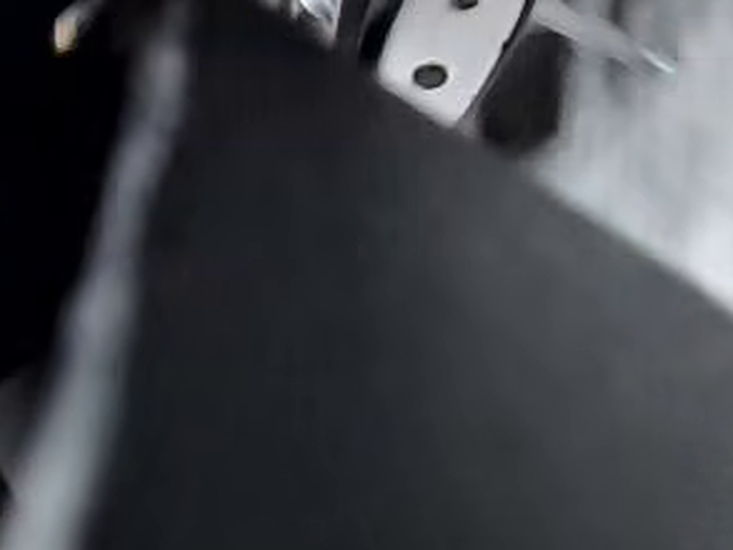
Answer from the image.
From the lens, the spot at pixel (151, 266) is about 76 mm away.
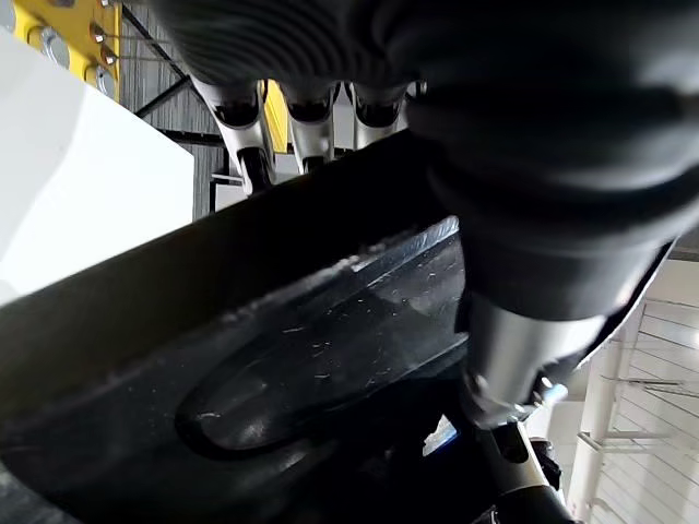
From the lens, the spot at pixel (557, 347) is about 65 mm away.
